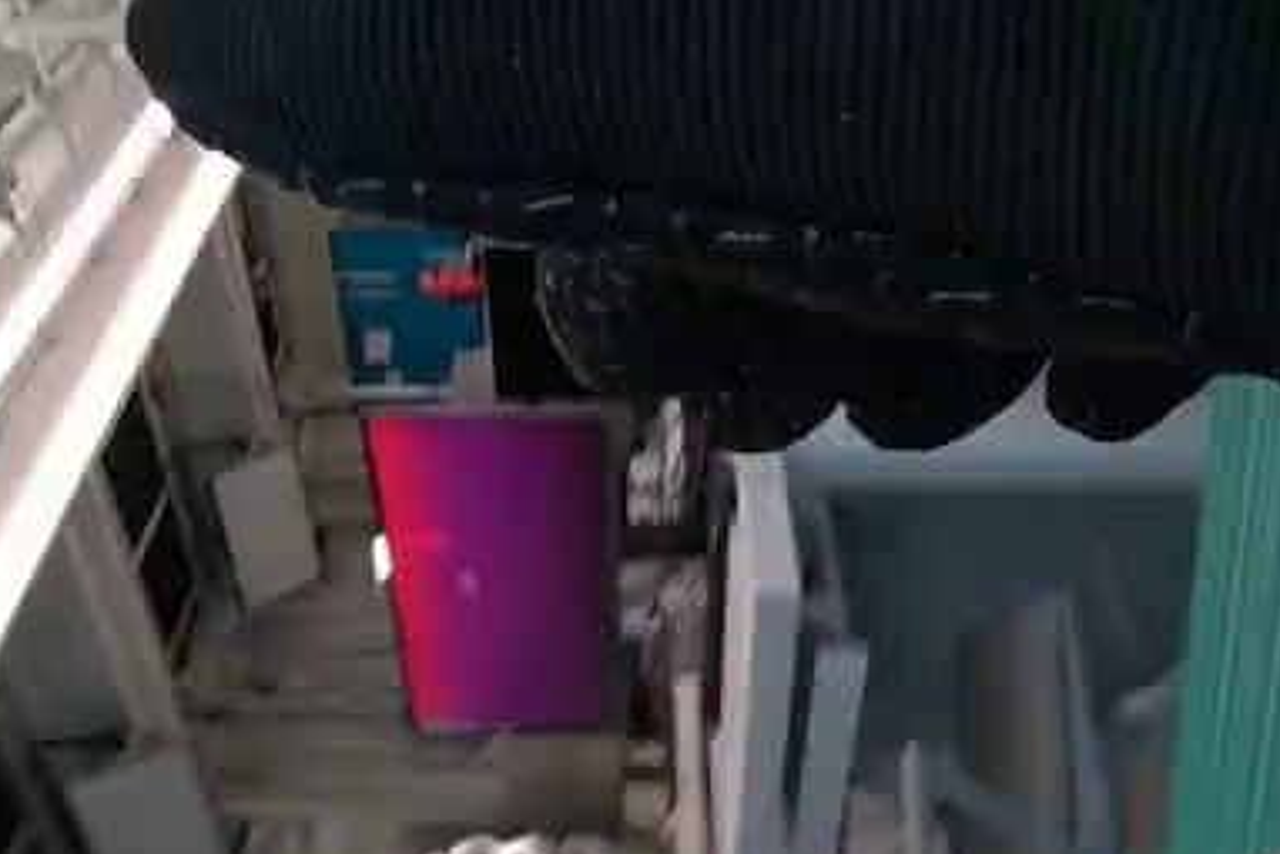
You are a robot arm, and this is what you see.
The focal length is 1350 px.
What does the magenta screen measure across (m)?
around 0.32 meters
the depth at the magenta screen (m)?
around 1.90 meters
